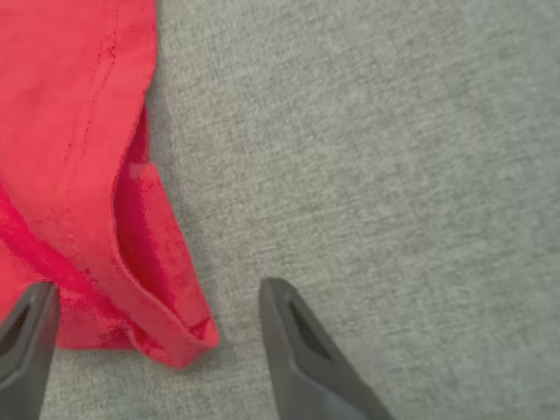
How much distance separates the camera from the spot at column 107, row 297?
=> 4.0 in.
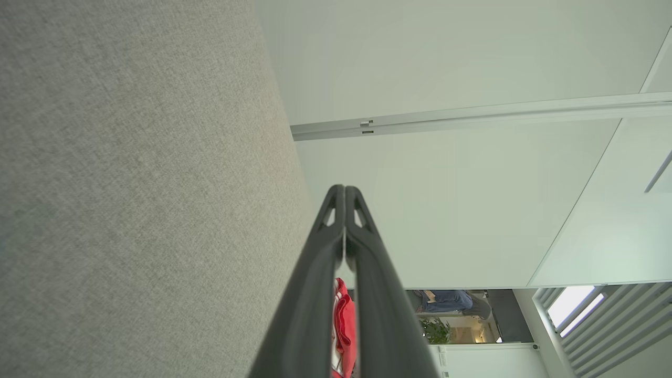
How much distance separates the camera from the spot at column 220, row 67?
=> 8.5 in.
